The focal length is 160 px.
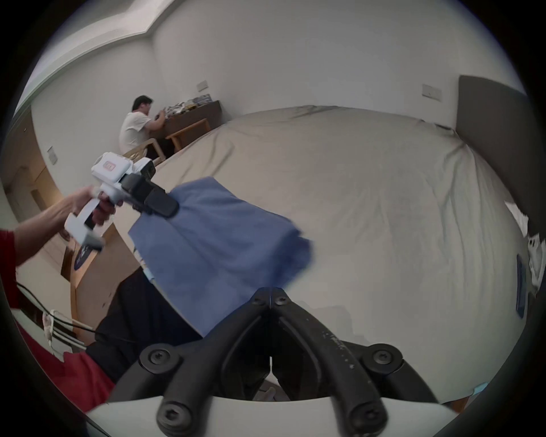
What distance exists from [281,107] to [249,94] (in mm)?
352

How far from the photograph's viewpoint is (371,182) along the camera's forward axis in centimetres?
31.7

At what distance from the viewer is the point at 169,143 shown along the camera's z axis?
1359mm

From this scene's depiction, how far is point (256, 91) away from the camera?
3.924 feet

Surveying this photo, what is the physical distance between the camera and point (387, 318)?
142 millimetres

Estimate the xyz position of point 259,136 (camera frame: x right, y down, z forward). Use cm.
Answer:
(-6.3, -37.9, 68.5)

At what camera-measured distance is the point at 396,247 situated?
0.663 feet

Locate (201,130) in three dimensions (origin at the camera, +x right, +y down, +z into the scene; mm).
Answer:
(-683, -848, 1298)

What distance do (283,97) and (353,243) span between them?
143.5 cm

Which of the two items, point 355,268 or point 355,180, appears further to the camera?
point 355,180

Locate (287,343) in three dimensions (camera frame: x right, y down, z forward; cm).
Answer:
(0.8, 6.5, 6.9)

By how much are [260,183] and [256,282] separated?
0.265 metres

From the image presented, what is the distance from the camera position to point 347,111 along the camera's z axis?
0.872m

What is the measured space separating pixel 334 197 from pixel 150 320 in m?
0.443

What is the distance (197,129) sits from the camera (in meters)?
1.259

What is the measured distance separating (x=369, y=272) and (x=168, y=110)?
232.2 cm

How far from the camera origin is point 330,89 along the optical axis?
939mm

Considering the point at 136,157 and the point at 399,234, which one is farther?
the point at 136,157

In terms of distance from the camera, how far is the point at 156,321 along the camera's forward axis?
213 millimetres

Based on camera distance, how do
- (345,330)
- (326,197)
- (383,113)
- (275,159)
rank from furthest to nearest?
(383,113) → (275,159) → (326,197) → (345,330)

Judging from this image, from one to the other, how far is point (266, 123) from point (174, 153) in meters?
1.170

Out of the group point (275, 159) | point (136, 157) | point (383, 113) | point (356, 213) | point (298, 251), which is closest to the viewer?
point (298, 251)

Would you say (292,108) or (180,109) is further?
(180,109)
